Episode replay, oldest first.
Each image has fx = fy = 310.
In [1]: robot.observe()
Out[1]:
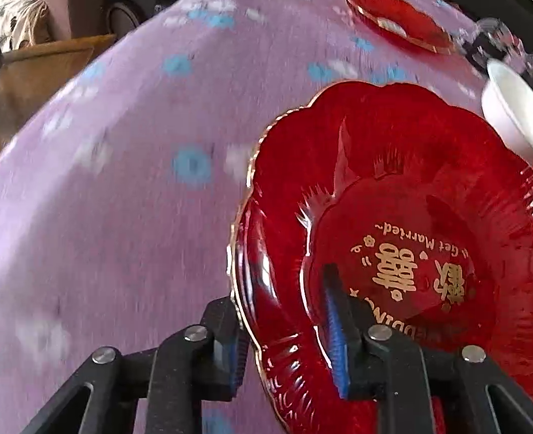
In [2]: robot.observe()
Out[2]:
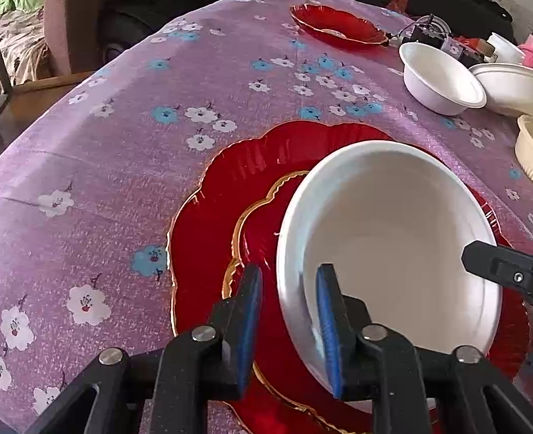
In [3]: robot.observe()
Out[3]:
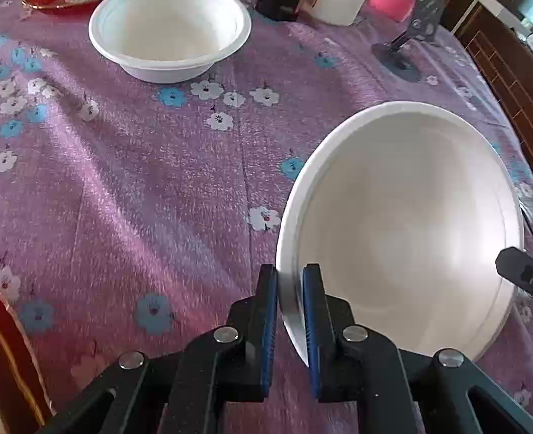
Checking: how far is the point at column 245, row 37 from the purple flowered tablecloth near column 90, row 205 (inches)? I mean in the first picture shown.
7.1
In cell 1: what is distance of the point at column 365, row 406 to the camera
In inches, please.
3.6
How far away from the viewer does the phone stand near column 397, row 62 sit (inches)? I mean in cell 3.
13.9
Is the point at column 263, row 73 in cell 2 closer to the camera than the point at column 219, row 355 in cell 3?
No.
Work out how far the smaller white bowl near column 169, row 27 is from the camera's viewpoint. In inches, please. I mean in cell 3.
9.1
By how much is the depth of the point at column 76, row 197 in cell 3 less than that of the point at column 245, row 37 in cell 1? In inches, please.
2.4
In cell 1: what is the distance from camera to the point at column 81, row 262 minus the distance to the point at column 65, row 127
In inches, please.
-1.1
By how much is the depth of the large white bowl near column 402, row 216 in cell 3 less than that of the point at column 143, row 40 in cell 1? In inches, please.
1.5
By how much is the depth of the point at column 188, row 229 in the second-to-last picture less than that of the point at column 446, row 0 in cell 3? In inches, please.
38.1
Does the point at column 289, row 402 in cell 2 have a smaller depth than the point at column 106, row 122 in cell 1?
Yes.
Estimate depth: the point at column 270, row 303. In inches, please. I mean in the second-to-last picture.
5.6
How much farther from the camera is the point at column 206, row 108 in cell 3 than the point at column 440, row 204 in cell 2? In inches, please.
2.7
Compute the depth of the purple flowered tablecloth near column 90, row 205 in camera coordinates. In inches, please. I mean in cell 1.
5.2
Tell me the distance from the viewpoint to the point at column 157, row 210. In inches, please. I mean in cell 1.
5.6
